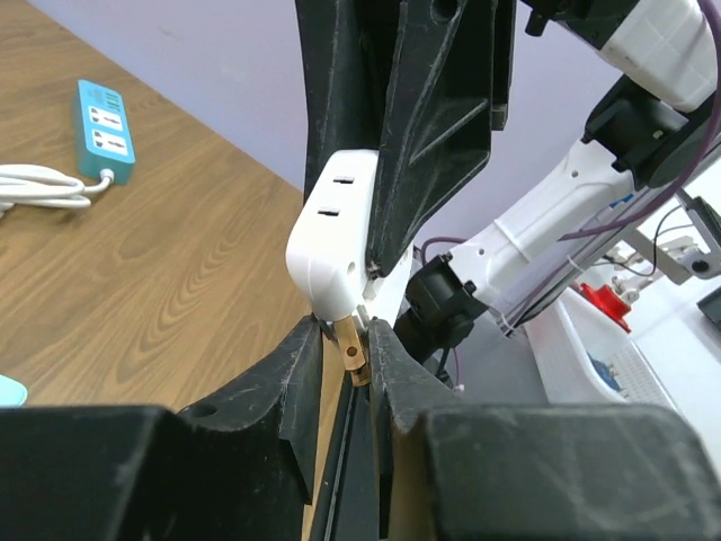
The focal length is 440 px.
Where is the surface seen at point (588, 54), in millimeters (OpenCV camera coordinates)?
(331, -327, 642)

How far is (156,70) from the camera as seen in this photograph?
0.716 metres

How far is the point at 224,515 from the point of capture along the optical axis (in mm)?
49

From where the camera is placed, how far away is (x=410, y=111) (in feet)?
0.430

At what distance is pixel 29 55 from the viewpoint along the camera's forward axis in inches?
22.15

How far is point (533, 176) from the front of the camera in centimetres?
74.4

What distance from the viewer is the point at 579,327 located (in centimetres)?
89.2

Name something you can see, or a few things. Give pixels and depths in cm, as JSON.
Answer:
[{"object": "teal power strip", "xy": [105, 126], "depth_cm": 49.8}, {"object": "plug", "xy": [332, 225], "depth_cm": 12.3}]

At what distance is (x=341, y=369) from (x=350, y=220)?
397mm

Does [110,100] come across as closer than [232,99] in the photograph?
Yes

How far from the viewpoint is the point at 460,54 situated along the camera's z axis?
0.490ft

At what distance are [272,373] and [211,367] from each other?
33.0 centimetres

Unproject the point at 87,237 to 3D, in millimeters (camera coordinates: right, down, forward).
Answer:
(-262, -37, 414)

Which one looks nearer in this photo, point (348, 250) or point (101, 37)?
point (348, 250)

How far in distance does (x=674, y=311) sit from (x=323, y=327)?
2.895 meters

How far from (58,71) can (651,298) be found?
2.938m

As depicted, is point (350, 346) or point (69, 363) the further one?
point (69, 363)

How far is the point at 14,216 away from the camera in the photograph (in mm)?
381
